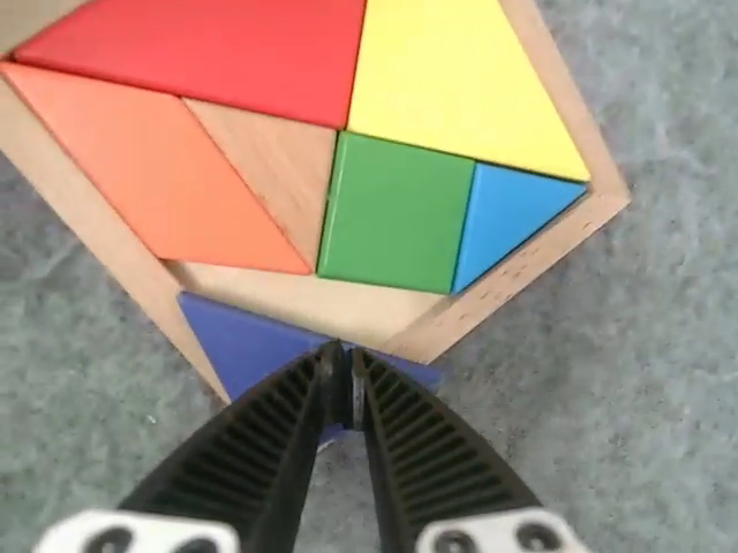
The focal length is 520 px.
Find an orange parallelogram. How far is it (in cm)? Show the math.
Location: (151, 161)
Endpoints: (112, 205), (203, 128)
Size in the image = √((203 - 112)² + (205 - 128)²) = 119 px
True size ≈ 2.6 cm
Distance = focal length × true size / size in the image = 520 × 2.6 / 119 = 11.4 cm
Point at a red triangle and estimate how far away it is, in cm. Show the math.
Location: (220, 52)
Endpoints: (64, 18), (355, 65)
Size in the image = √((355 - 64)² + (65 - 18)²) = 295 px
True size ≈ 6.1 cm
Distance = focal length × true size / size in the image = 520 × 6.1 / 295 = 10.8 cm
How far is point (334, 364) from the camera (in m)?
0.116
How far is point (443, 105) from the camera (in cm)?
13.0
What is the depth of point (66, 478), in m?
0.124
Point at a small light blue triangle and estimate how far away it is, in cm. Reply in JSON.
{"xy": [509, 219], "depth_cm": 13.7}
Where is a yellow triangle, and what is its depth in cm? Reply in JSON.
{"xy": [450, 92], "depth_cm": 13.0}
